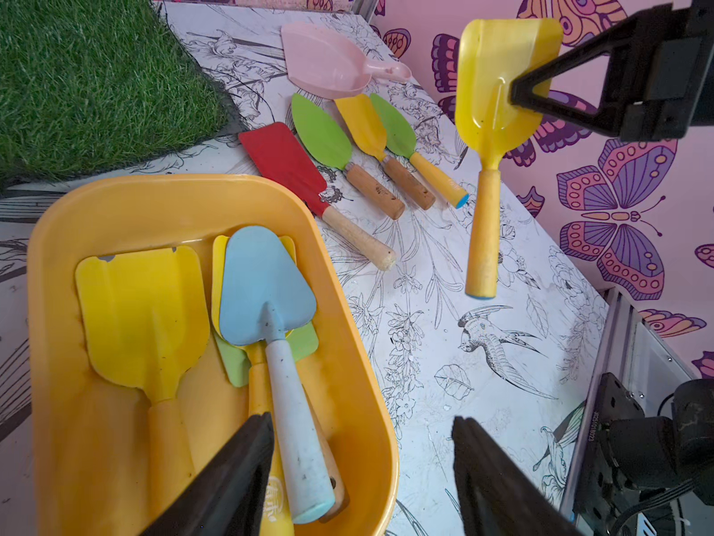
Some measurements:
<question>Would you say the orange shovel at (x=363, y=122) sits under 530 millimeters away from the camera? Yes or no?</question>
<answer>Yes</answer>
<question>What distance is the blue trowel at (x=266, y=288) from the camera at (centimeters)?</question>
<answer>About 24.0 centimeters.</answer>
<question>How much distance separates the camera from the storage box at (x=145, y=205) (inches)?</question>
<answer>The storage box at (x=145, y=205) sits about 8.2 inches away.</answer>
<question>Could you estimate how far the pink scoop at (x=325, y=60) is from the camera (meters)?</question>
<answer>Somewhere near 0.455 meters.</answer>
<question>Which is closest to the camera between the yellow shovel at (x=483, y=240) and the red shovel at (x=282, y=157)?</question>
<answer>The yellow shovel, it seems.</answer>
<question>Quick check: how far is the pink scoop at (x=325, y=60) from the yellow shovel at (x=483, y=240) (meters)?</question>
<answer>~0.380 meters</answer>
